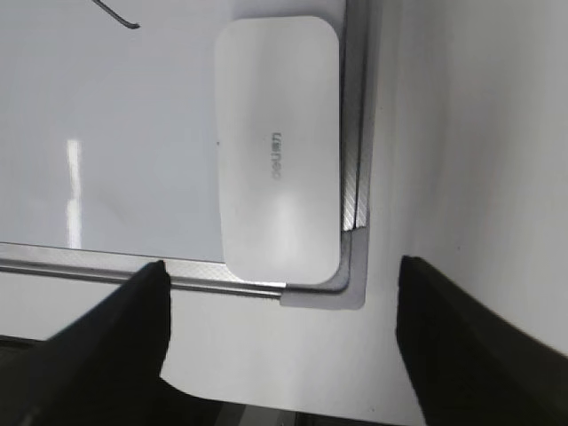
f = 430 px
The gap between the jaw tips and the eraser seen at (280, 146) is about 5.7 inches.
